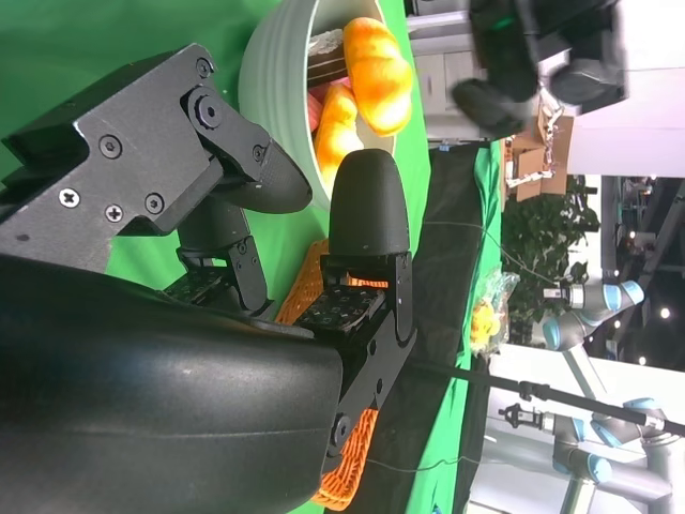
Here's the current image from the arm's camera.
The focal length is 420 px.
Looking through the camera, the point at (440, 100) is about 2228 millimetres away.
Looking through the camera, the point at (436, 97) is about 2228 millimetres away.
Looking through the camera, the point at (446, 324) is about 1039 millimetres away.
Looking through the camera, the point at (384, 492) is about 868 millimetres away.
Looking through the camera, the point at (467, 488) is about 1220 millimetres away.
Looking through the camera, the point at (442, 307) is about 1067 millimetres away.
